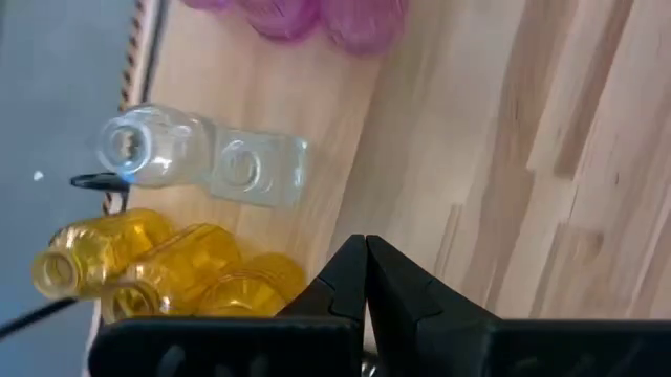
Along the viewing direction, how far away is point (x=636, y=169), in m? Around 0.307m
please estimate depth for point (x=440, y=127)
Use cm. Around 32.4cm
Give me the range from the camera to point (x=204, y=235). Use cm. Around 28.6cm
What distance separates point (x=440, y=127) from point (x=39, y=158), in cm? Around 163.9cm
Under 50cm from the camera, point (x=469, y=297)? Yes
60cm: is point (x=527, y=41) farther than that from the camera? No
